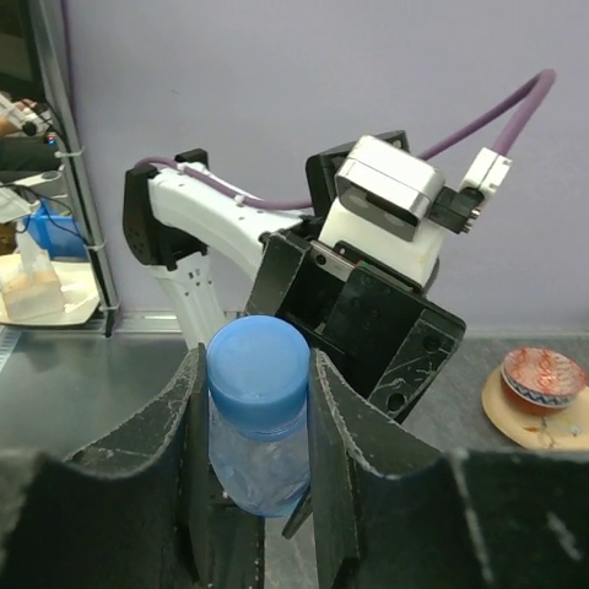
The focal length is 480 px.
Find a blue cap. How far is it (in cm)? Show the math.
Location: (259, 355)
Opposite edges: (258, 315), (258, 431)
Span in the image = 431 − 315 = 116 px
Physical span ≈ 3.4 cm
Distance from the camera = focal length × physical span ÷ span in the image = 480 × 3.4 ÷ 116 = 14.1 cm
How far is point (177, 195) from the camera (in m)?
0.468
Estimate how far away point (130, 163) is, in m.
0.784
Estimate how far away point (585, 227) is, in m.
0.861
